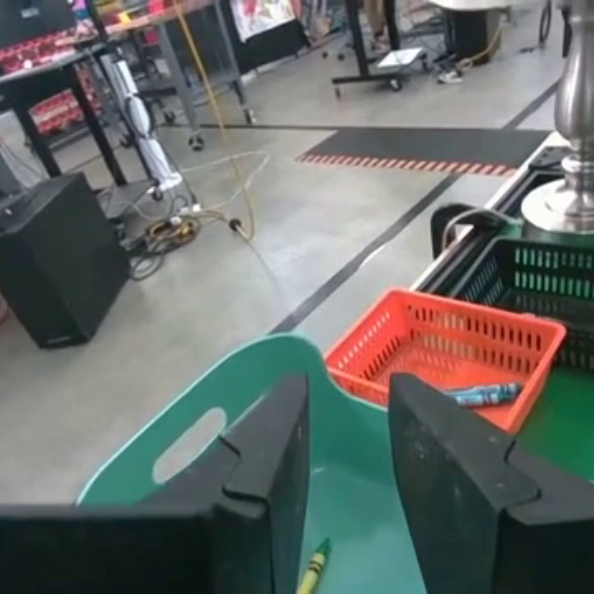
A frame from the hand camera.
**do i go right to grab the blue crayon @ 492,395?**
yes

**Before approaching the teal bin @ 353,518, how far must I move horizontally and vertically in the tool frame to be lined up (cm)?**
right: 2.5 / down: 20.8

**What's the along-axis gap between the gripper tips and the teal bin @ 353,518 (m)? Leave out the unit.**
0.196

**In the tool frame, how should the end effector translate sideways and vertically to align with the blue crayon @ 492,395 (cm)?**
right: 13.7 / down: 15.4

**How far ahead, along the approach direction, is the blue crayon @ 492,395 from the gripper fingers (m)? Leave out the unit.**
0.269

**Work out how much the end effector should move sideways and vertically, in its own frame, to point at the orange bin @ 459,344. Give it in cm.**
right: 12.4 / down: 13.4

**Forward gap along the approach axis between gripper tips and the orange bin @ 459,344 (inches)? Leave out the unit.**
12.7

